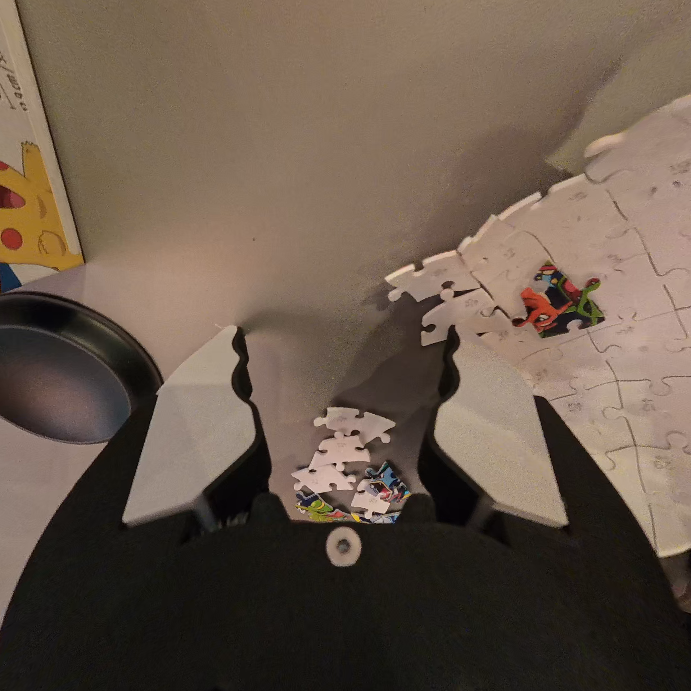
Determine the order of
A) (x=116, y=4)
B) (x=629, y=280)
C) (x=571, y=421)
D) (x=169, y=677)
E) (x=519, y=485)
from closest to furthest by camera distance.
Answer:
1. (x=169, y=677)
2. (x=519, y=485)
3. (x=116, y=4)
4. (x=629, y=280)
5. (x=571, y=421)

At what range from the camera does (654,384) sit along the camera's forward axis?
0.384 feet

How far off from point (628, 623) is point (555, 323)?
113 millimetres

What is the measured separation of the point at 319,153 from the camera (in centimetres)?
10.5

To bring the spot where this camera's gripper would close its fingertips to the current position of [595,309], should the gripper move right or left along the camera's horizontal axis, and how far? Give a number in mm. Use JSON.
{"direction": "right", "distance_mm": 105}

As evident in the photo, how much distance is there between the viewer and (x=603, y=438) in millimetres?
125

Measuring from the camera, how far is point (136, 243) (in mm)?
119

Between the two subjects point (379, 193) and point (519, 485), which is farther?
point (379, 193)

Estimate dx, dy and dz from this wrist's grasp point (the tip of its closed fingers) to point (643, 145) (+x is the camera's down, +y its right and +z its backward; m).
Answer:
(-0.042, 0.077, 0.068)

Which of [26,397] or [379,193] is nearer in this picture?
[379,193]

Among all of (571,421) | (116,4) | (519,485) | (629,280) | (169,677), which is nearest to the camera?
(169,677)

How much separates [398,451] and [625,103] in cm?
18.3

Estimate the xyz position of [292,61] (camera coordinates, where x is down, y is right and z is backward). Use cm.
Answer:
(-9.1, -1.7, -9.2)

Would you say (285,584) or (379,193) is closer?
(285,584)

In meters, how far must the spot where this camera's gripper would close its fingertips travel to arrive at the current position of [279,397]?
0.06

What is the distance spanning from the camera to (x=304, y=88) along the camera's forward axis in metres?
0.10

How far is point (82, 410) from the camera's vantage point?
14.6 centimetres

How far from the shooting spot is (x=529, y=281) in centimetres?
12.2

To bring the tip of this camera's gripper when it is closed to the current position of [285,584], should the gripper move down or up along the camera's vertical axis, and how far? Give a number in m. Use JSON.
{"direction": "down", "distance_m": 0.047}

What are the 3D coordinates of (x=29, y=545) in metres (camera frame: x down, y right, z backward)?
(0.159, -0.252, -0.231)

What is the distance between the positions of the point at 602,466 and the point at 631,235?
0.300 feet

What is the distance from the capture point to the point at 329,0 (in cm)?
8.6

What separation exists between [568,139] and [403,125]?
60 millimetres

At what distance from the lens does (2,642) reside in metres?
0.04

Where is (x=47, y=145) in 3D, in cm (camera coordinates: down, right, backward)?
(-6.8, -10.1, -9.8)

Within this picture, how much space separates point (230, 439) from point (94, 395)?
0.12 m

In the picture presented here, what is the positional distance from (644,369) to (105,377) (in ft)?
0.78
